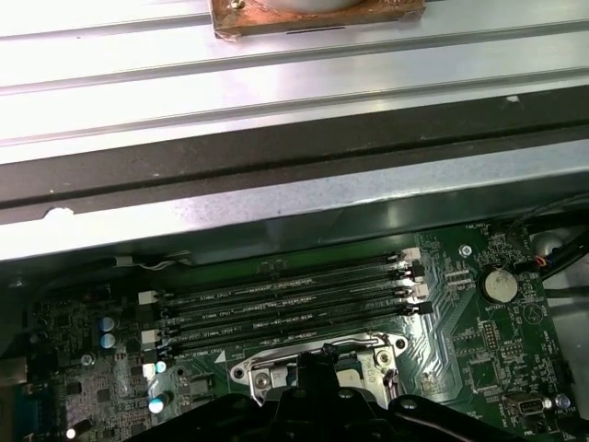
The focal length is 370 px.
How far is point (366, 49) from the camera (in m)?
0.27
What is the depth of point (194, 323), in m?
0.21
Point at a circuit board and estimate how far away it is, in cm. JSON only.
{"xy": [164, 336], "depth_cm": 19.7}
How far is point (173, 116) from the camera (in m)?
0.25
